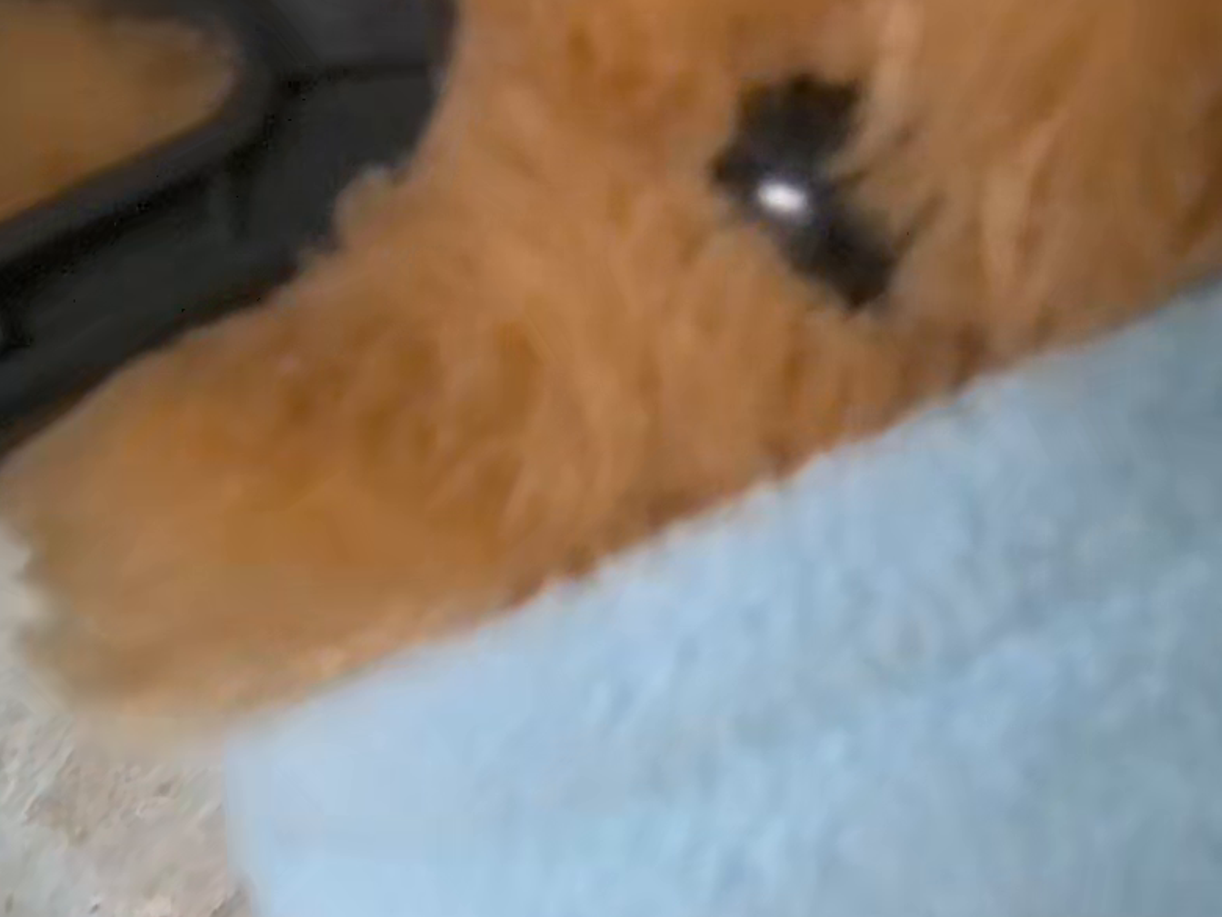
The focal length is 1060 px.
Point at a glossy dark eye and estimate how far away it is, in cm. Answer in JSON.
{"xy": [776, 170], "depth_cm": 6.0}
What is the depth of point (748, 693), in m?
0.057
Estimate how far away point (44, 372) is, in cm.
6.5
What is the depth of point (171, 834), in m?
0.296
